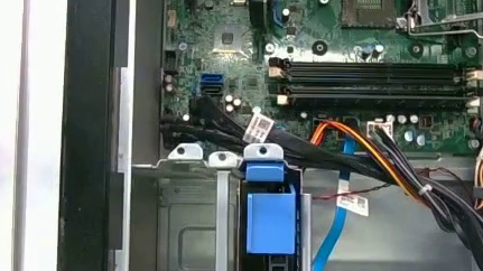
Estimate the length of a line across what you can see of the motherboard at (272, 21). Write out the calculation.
Actual size ≈ 22.2 cm
Edges: (166, 21), (462, 21)
Size in the image = 462 − 166 = 296 px
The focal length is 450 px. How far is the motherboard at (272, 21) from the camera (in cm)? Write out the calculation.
Distance from the camera = focal length × actual size ÷ size in the image = 450 × 22.2 ÷ 296 = 33.8 cm
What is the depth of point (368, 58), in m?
0.343
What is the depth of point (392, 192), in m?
0.355
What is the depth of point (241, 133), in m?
0.273
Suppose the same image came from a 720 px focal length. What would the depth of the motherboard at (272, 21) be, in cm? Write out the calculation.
Distance from the camera = focal length × actual size ÷ size in the image = 720 × 22.2 ÷ 296 = 54.0 cm
